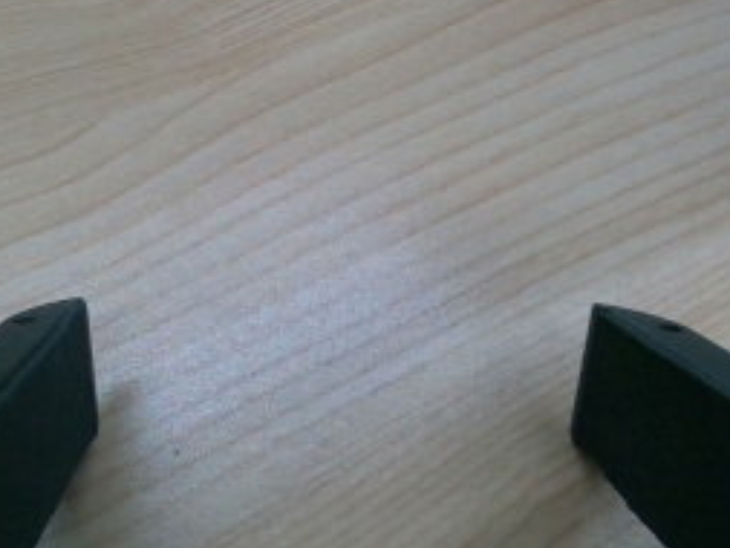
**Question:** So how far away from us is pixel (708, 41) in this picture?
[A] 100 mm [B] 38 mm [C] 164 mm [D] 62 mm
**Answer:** C

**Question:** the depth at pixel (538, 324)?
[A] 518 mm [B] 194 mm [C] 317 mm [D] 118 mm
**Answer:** D

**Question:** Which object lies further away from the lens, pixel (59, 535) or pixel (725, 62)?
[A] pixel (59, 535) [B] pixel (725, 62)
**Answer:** B

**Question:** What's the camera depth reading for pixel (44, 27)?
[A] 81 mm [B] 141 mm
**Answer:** B

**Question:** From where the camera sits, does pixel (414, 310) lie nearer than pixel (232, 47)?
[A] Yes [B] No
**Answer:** A

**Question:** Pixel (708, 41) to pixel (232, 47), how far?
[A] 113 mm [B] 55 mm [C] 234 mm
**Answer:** A

